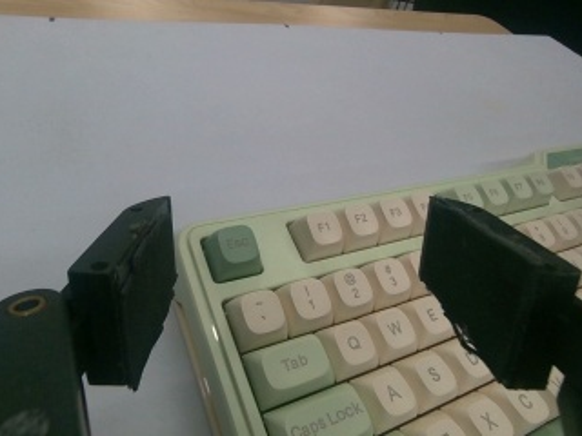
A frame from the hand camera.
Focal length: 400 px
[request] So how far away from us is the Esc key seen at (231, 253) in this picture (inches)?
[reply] Around 5.5 in
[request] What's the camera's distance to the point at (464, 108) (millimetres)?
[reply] Around 351 mm
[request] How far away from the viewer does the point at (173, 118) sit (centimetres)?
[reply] Around 23.9 cm
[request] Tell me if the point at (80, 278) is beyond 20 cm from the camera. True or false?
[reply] False
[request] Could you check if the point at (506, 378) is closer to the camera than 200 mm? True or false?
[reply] True
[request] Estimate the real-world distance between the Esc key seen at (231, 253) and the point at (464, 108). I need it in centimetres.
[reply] Around 29.2 cm
